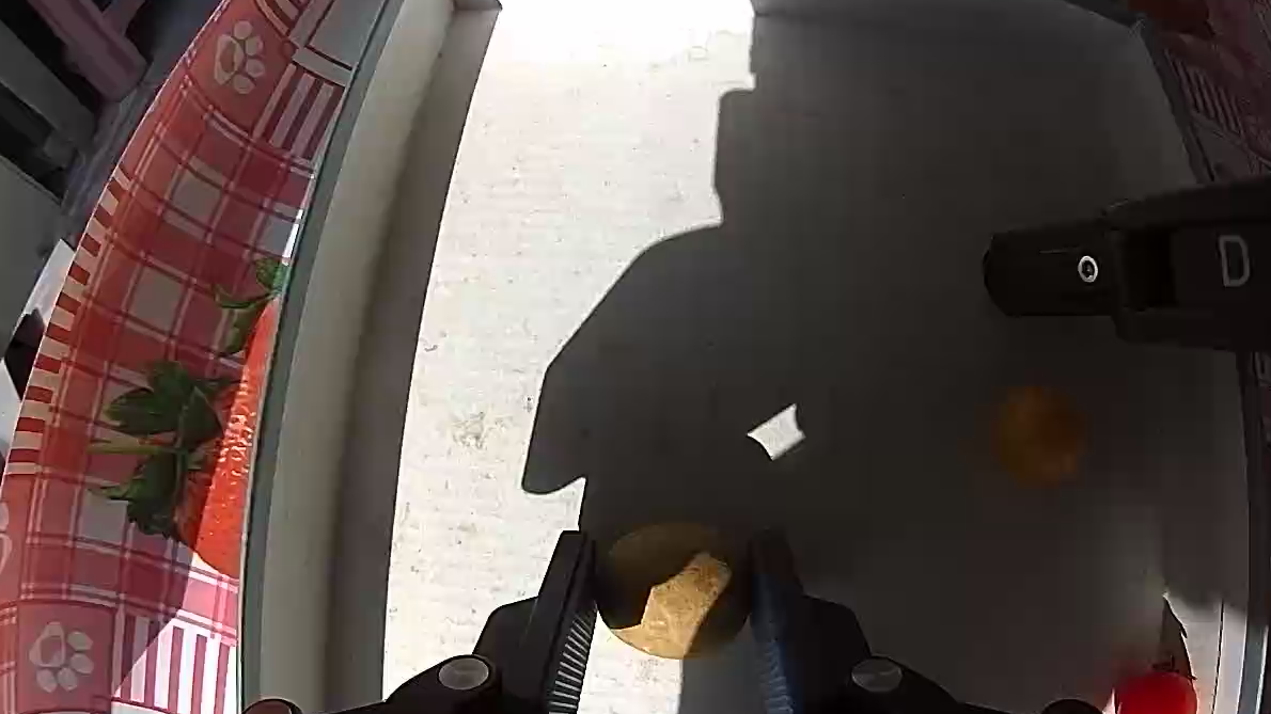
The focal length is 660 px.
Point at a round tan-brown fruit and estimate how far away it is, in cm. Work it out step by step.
Location: (669, 593)
Endpoints: (645, 526), (694, 655)
Span in the image = √((694 - 645)² + (655 - 526)²) = 138 px
True span ≈ 2.5 cm
Depth = focal length · true span / span in the image = 660 · 2.5 / 138 = 12.0 cm
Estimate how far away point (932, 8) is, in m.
0.155
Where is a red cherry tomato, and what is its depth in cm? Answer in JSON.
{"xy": [1156, 704], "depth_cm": 10.9}
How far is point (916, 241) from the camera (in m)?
0.148
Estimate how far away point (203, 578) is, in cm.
12.2
